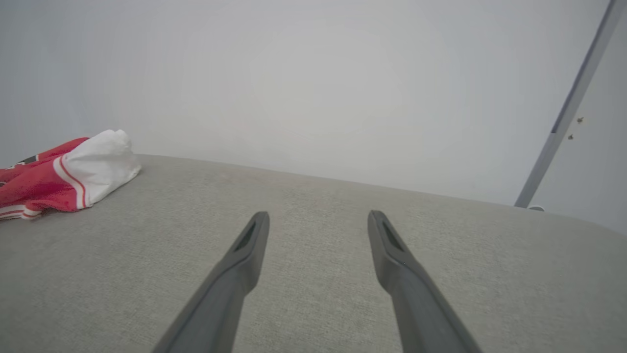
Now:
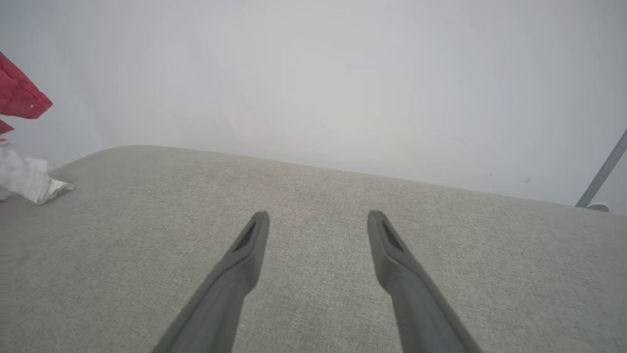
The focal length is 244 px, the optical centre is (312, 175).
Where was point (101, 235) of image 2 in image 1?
[118, 224]
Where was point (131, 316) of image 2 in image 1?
[154, 278]
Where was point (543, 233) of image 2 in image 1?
[469, 220]
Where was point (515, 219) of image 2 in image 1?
[449, 210]
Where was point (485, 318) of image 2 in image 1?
hidden
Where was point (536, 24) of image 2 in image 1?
[468, 63]
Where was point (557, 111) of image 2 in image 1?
[489, 129]
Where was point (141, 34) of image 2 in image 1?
[142, 55]
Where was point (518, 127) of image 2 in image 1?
[460, 142]
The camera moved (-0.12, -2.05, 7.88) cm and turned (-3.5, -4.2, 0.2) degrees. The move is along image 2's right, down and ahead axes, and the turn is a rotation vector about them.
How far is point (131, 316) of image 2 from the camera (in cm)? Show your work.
Match in image 1: (154, 278)
Lens distortion: small
Corrected for the turn = (154, 278) rotated by (3.5, 4.2, -0.2) degrees = (182, 257)
Parallax in y = 257 - 316 = -59 px
Pixels from centre = 257 - 175 = 82 px
Depth = (focal length × move down - pixels from centre × move ahead) / parallax = (244 × (-2.05) - 82 × 7.88) / (-59) = (-500.2 - 646.16) / (-59) = -1146.36 / (-59) = 19.4 cm
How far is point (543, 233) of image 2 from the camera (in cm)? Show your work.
Match in image 1: (469, 220)
Lens distortion: too large to triangulate
Depth ≈ 26.1 cm
